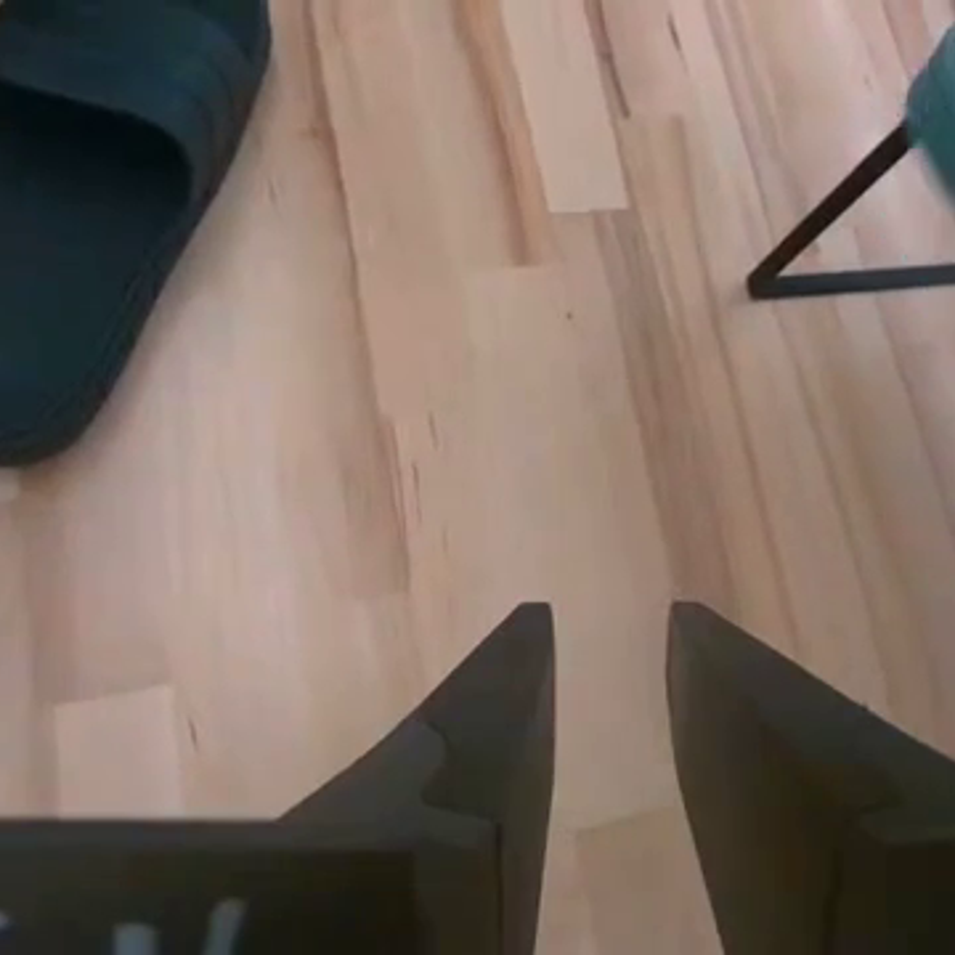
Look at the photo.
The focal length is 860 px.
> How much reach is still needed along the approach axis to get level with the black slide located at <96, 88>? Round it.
Around 0.24 meters to go.
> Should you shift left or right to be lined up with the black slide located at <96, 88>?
Left, judging by the image.
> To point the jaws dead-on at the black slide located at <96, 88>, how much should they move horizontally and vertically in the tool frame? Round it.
Go 0.17 meters left and 0.08 meters up.
